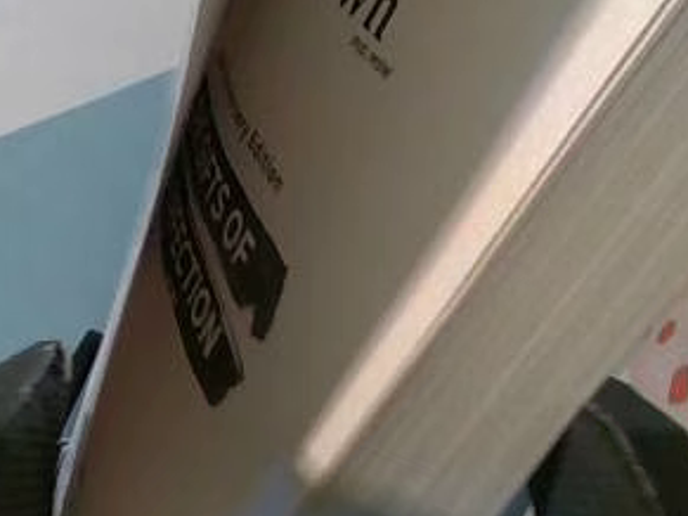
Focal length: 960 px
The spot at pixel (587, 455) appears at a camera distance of 3.5 inches.
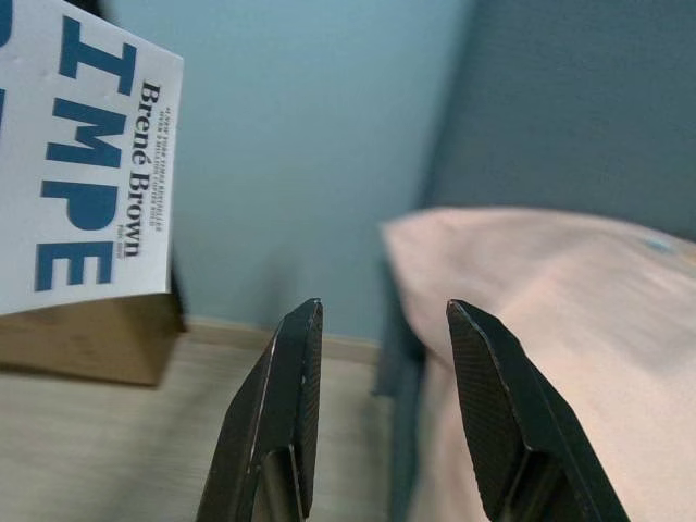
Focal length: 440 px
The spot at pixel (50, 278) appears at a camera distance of 8.4 inches.
